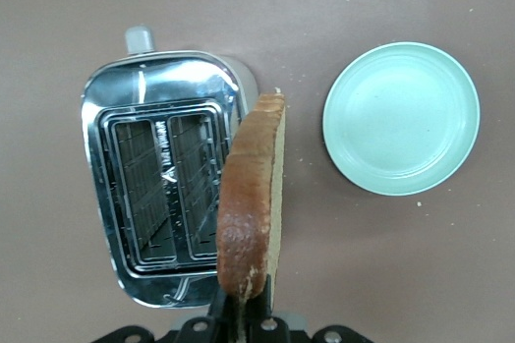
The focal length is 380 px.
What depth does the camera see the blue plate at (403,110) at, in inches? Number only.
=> 20
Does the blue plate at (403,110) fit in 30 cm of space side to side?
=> yes
